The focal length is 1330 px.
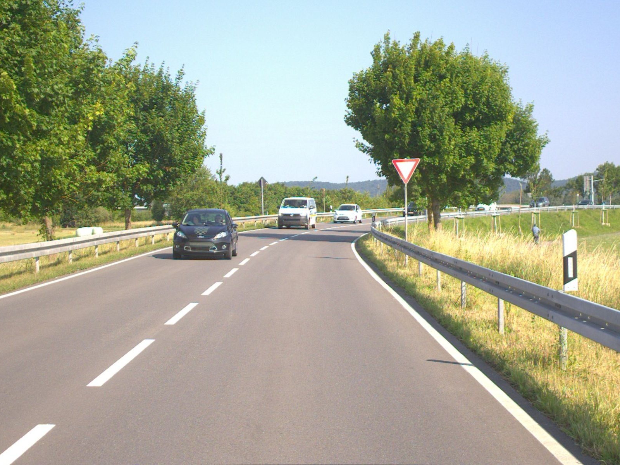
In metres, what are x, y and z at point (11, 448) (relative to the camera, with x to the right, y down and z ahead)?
(-1.87, 1.35, 8.36)

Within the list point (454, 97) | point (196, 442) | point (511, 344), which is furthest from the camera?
point (454, 97)

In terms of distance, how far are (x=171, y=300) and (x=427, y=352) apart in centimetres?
804

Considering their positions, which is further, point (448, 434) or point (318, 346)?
point (318, 346)

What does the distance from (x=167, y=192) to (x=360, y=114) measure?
9.55 m

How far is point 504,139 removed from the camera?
5611cm

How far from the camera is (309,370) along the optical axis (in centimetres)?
1238

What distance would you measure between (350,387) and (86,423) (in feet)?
9.00

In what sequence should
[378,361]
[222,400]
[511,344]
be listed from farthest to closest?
[511,344] > [378,361] > [222,400]

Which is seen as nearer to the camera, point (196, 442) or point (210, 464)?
point (210, 464)

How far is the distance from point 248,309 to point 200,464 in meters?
11.5

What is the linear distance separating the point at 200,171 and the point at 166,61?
17.5 feet

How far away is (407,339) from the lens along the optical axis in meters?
15.4

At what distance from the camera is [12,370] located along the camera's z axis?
1232 cm

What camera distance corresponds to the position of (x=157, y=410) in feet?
32.4

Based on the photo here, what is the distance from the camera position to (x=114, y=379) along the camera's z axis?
1158 centimetres

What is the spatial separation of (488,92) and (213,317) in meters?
39.9

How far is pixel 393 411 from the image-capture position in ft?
32.5

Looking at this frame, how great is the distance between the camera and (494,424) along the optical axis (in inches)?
370

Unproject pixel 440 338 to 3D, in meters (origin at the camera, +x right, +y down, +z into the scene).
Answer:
(1.53, 1.24, 15.59)

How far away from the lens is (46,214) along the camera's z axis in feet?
144

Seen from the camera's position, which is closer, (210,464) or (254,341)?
(210,464)

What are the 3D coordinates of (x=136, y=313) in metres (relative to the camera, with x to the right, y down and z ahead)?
(-2.43, 1.13, 18.60)
